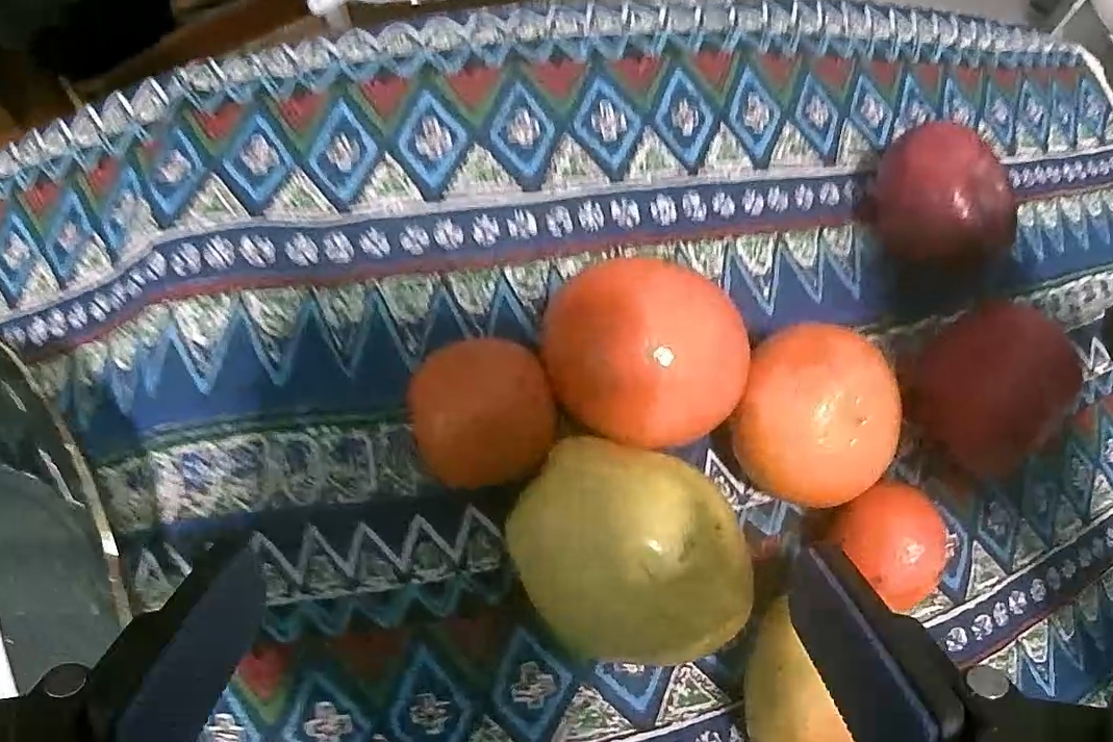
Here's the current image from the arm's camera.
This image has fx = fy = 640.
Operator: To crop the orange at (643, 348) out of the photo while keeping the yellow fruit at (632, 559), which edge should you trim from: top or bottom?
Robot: top
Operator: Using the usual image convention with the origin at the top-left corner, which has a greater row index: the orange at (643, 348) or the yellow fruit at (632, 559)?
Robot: the yellow fruit
